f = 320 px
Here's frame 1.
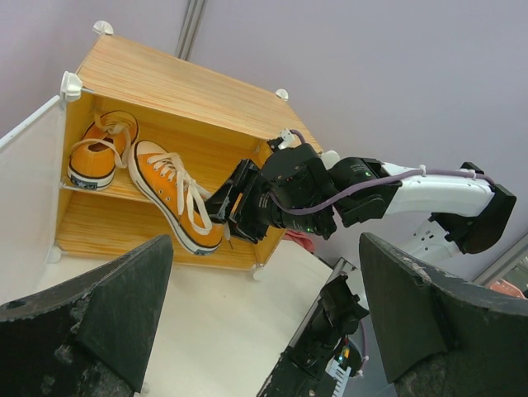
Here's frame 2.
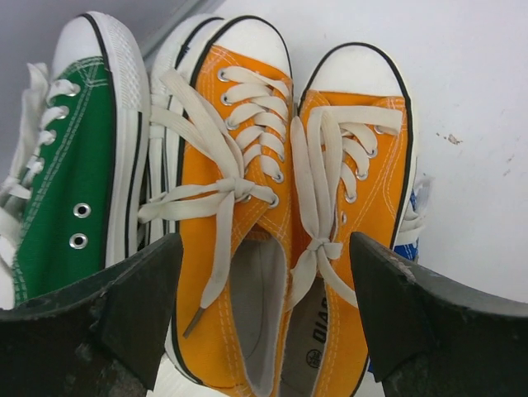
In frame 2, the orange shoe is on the right.
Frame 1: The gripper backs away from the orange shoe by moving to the right.
